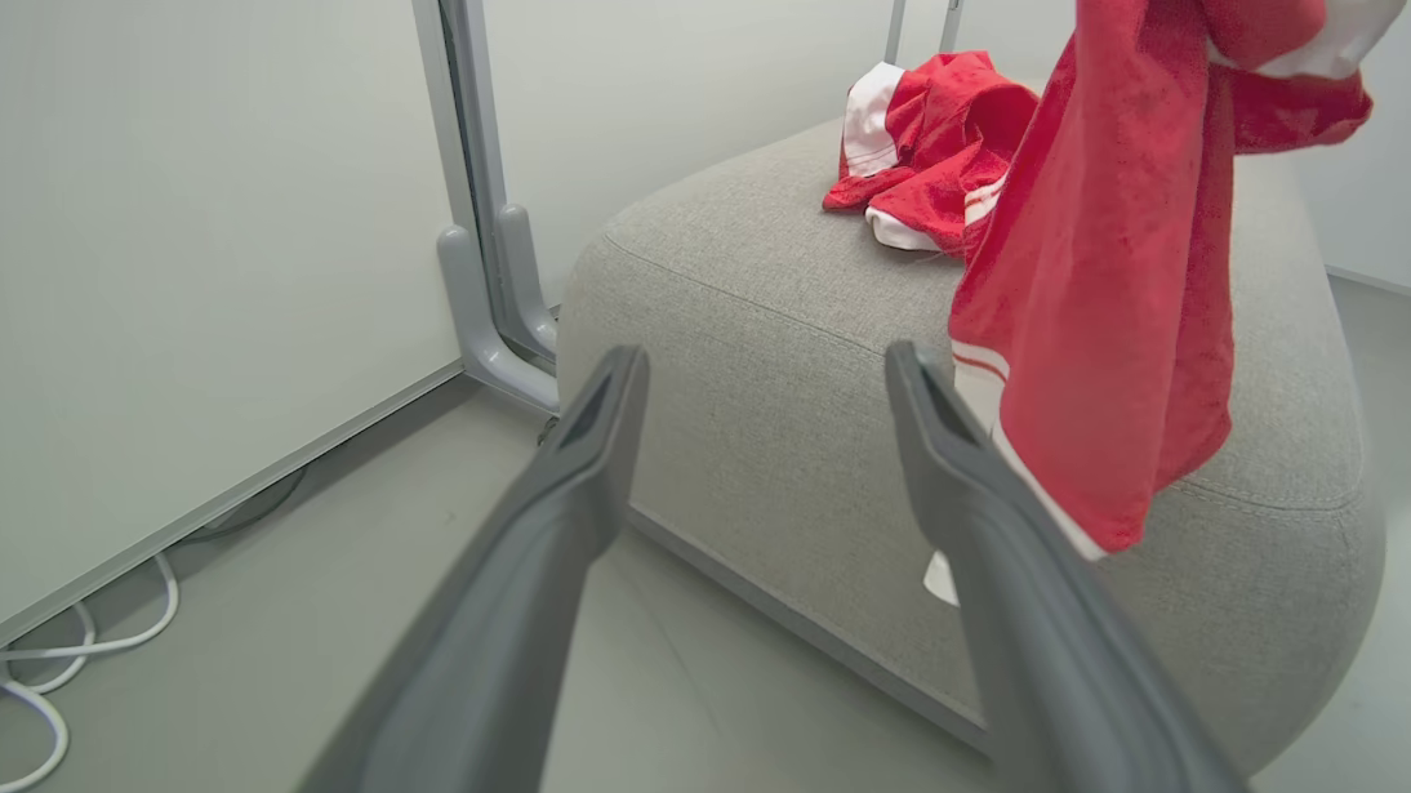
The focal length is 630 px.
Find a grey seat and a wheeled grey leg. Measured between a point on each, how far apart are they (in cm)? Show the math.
Grey seat: at (731, 279), depth ≈ 42.5 cm
Wheeled grey leg: at (497, 365), depth ≈ 74.9 cm
Gap in the image plane ≈ 32.1 cm
Depth gap = 74.9 - 42.5 = 32.4 cm
Distance = sqrt(gap in the image plane^2 + depth gap^2) = sqrt(32.1^2 + 32.4^2) = 45.6 cm
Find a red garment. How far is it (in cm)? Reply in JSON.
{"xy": [938, 117], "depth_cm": 42.3}
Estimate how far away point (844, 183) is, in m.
0.471
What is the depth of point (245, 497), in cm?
56.9
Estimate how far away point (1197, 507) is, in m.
0.297
